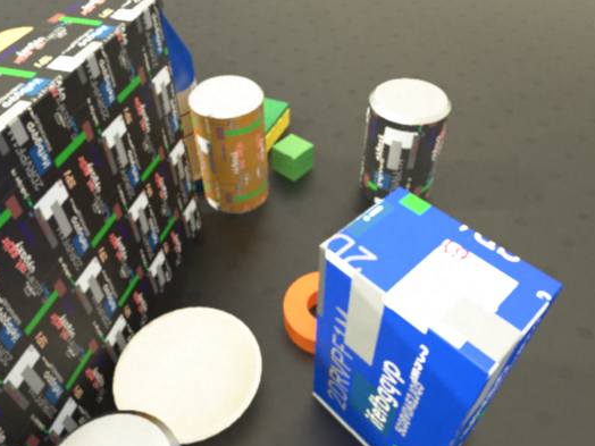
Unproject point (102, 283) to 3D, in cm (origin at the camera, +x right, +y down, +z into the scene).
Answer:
(-13.3, 4.1, 33.6)

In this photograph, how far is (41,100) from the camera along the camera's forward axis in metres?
0.248

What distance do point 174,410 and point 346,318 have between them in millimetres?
169

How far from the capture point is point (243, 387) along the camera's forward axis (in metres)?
0.358

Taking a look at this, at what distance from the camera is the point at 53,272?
0.930ft

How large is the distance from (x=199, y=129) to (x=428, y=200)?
245 mm

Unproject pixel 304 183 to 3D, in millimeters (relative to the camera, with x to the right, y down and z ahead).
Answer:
(8, -43, 533)

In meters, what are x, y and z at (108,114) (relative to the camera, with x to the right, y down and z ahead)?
(-0.118, -0.068, 0.305)

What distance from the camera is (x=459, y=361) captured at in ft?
0.688

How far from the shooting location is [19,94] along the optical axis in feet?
0.816

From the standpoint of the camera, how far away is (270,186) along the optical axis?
0.530 metres

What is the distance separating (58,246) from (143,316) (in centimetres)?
13.8

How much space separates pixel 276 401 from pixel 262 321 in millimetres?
70

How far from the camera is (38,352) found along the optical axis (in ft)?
0.930

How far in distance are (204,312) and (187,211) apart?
0.353ft

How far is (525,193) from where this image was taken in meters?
0.521

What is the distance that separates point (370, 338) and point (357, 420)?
10.1 centimetres

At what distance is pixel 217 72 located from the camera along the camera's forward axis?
0.702 metres
